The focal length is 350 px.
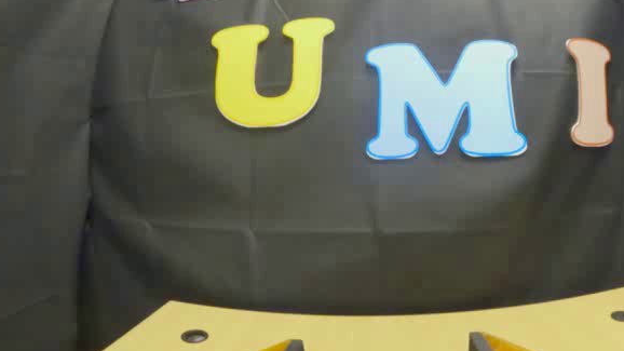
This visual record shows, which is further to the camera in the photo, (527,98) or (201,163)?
(201,163)

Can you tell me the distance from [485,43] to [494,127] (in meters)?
0.240

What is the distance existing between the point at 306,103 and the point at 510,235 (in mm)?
581

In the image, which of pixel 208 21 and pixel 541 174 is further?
pixel 208 21

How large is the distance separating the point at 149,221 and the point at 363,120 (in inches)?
24.82

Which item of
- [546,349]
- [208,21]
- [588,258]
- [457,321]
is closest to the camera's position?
[546,349]

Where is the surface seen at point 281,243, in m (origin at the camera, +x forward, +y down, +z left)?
(0.781, 0.175, 0.075)

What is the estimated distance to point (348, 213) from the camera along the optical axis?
29.72 inches

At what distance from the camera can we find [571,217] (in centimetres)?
64.3

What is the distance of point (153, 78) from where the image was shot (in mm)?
881

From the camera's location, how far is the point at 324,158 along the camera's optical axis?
773mm

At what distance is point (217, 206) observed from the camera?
819mm

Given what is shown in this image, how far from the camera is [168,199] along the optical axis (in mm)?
849

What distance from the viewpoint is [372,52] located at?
2.440ft

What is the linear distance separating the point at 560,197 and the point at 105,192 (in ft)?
4.010

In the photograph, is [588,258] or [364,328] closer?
[364,328]

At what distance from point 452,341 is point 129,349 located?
19.64 inches

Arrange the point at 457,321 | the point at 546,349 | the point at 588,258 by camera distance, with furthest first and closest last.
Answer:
the point at 588,258 → the point at 457,321 → the point at 546,349

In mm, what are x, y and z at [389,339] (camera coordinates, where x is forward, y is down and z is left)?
(459, 282, -105)

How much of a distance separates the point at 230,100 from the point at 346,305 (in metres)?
0.606

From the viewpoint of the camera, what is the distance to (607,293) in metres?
0.487

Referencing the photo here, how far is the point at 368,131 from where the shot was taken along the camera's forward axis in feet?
2.482

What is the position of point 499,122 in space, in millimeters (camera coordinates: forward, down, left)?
(678, -139, -410)
